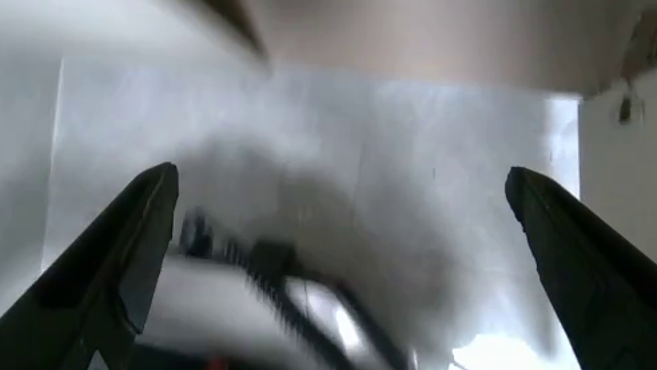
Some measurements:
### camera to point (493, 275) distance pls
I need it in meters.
0.634 meters

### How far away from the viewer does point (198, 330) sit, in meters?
0.484 meters

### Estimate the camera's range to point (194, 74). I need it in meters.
0.709 meters

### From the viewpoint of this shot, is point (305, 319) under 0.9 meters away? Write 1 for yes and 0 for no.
1

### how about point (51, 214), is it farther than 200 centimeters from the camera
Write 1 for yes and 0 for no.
0

